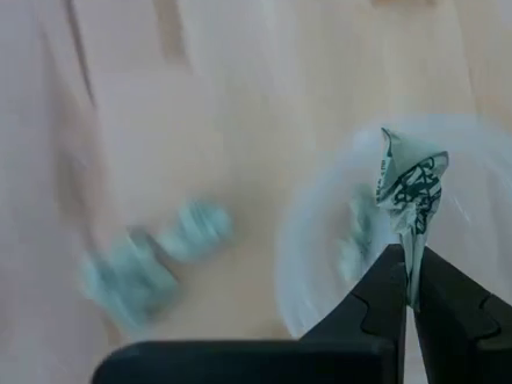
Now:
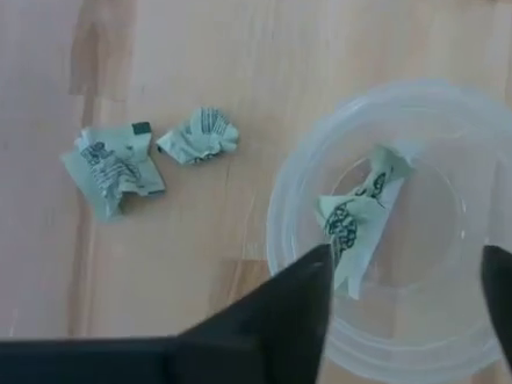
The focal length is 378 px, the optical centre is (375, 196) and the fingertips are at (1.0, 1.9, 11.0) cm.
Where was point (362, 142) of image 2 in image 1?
[346, 187]
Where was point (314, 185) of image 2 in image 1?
[315, 241]
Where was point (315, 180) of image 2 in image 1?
[316, 237]
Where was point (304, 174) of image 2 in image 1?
[304, 238]
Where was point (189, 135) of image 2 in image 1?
[185, 231]
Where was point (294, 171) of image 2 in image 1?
[294, 238]
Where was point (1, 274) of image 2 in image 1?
out of view
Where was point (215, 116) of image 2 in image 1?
[203, 208]
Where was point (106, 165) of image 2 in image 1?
[120, 285]
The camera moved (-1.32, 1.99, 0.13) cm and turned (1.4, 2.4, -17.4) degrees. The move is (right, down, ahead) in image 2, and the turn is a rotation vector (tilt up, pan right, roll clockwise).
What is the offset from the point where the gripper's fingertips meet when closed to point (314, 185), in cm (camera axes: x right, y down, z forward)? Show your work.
Match in image 1: (315, 241)
Lens distortion: small
Corrected for the turn = (315, 241) rotated by (-1.4, -2.4, 17.4) degrees = (286, 228)
Shift in y = 228 - 185 = 43 px
Pixels from centre = 228 - 196 = 32 px
Depth = (focal length * move down - pixels from centre * move ahead) / shift = (378 * 1.99 - 32 * 0.13) / 43 = (752.22 - 4.16) / 43 = 748.06 / 43 = 17.4 cm
Right of the camera = (x - centre x) * depth / focal length = (314 - 375) * 17.4 / 378 = -2.8 cm
Down from the camera = (y - centre y) * depth / focal length = (185 - 196) * 17.4 / 378 = -0.5 cm
Offset = (right, down, depth) - fingertips = (-2.8, -0.5, 17.4) - (1.0, 1.9, 11.0) = (-3.8, -2.4, 6.4) cm
Between the fingers? no
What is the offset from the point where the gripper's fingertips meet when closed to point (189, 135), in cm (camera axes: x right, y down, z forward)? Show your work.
Match in image 1: (185, 231)
Lens distortion: small
Corrected for the turn = (185, 231) rotated by (-1.4, -2.4, 17.4) degrees = (162, 179)
Shift in y = 179 - 135 = 44 px
Pixels from centre = 179 - 196 = -17 px
Depth = (focal length * move down - pixels from centre * move ahead) / shift = (378 * 1.99 - (-17) * 0.13) / 44 = (752.22 - (-2.21)) / 44 = 754.43 / 44 = 17.1 cm
Right of the camera = (x - centre x) * depth / focal length = (189 - 375) * 17.1 / 378 = -8.4 cm
Down from the camera = (y - centre y) * depth / focal length = (135 - 196) * 17.1 / 378 = -2.8 cm
Offset = (right, down, depth) - fingertips = (-8.4, -2.8, 17.1) - (1.0, 1.9, 11.0) = (-9.4, -4.7, 6.1) cm
Between the fingers? no
